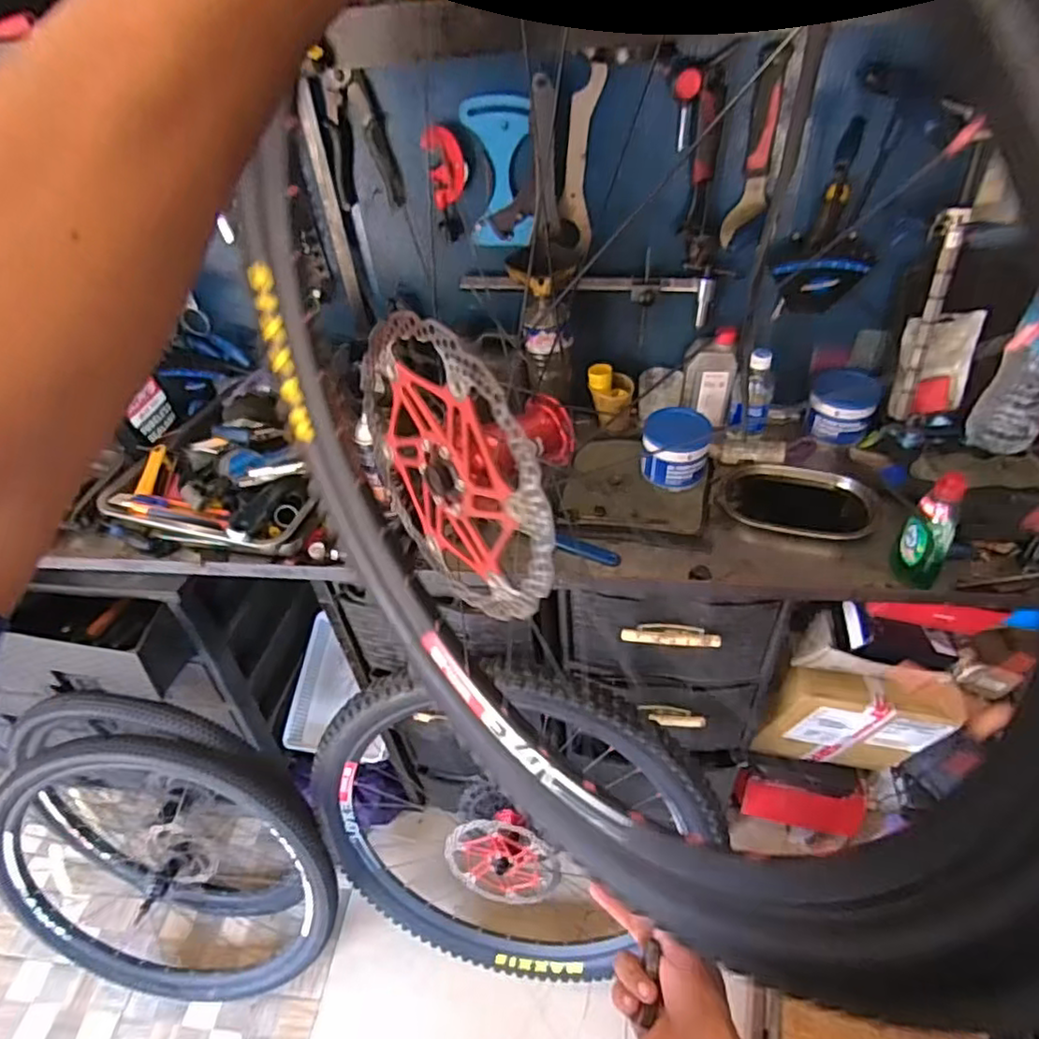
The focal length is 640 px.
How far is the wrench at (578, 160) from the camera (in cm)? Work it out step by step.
Edge pixels: (595, 62), (577, 252)
True size parallel to the image plane ≈ 27.3 cm
Apparent size = √((595 − 577)² + (252 − 62)²) = 191 px
Distance from the camera = focal length × true size / apparent size = 640 × 27.3 / 191 = 91.5 cm
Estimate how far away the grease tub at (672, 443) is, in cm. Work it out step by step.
Edge pixels: (676, 406), (676, 491)
True size parallel to the image plane ≈ 13.4 cm
Apparent size = 491 − 406 = 85 px
Distance from the camera = focal length × true size / apparent size = 640 × 13.4 / 85 = 100.9 cm
